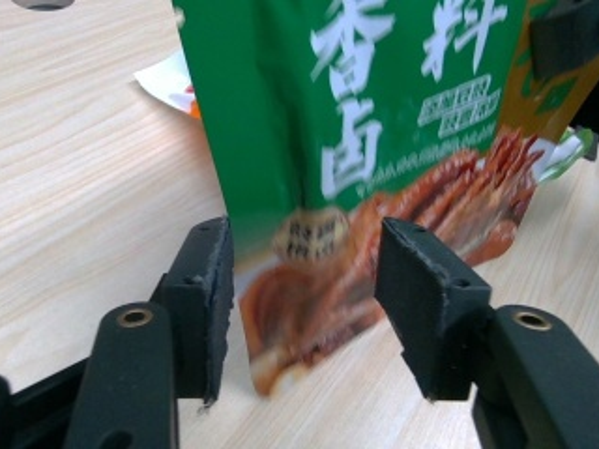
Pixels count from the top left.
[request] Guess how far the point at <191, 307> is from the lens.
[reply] Its depth is about 0.073 m.
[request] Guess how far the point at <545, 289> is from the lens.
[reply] Its depth is about 0.257 m.
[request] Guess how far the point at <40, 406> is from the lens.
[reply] Its depth is about 0.060 m.
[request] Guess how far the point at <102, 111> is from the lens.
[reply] Its depth is about 0.264 m.
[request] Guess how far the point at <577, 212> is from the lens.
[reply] Its depth is about 0.310 m.
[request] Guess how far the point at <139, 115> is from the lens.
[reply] Its depth is about 0.270 m.
